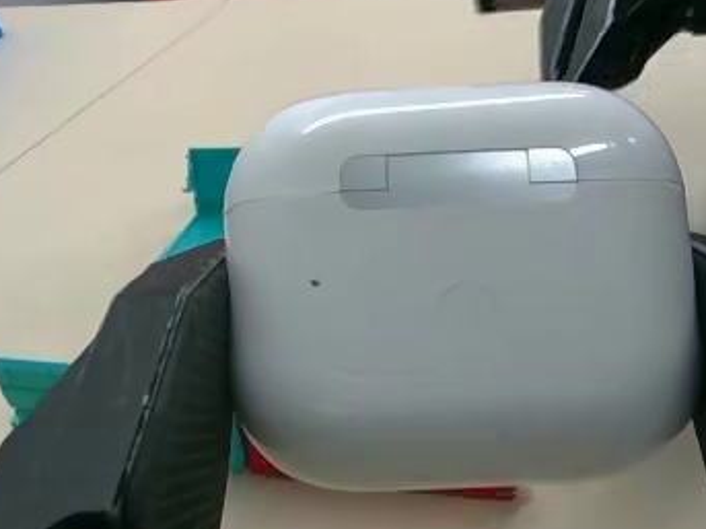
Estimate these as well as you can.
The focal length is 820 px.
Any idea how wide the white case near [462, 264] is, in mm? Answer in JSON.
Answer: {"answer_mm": 50}
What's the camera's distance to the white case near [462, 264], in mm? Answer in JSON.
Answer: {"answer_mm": 86}
